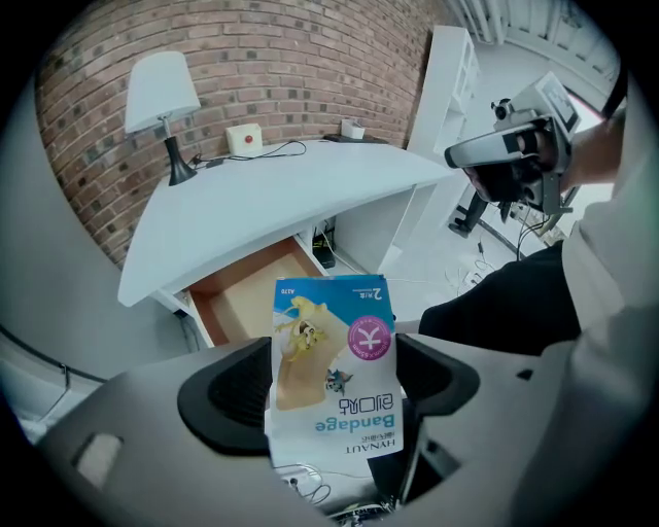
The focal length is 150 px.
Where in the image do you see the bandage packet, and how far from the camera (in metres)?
[332,345], 0.083 metres

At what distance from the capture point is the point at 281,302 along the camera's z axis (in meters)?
0.096

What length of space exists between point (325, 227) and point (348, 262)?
30.5 cm

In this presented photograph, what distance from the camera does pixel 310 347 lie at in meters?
0.082

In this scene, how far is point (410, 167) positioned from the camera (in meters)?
0.501

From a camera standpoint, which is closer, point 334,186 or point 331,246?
point 334,186

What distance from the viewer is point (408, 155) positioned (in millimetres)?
671

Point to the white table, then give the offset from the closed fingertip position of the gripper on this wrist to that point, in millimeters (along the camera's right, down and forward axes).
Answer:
(269,197), offset (-121, -170, 148)

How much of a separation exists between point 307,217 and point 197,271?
0.213m

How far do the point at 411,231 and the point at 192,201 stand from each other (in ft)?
3.843

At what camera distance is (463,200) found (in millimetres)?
1891

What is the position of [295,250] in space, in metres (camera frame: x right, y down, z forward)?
(-0.102, -0.030, 0.422)

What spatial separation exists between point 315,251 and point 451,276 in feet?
3.785

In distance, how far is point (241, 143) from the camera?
0.441m

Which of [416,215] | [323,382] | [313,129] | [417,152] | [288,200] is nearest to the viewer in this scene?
[323,382]

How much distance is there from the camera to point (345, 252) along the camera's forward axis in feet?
3.959

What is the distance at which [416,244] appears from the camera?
1.322 meters

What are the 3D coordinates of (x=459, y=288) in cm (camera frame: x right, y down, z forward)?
(104.6, 22.5, 105.8)

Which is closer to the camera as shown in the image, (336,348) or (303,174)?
(336,348)
